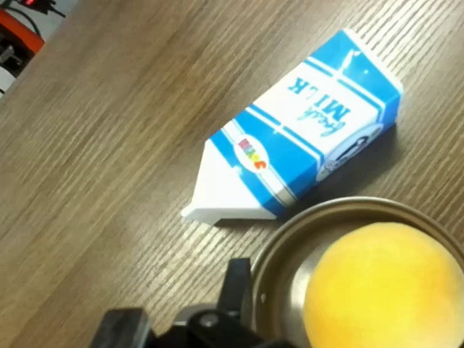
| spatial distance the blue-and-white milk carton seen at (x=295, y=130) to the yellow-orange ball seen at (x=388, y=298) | 7.8 cm |
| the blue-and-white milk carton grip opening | 4.4 cm |
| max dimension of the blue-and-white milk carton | 10.3 cm |
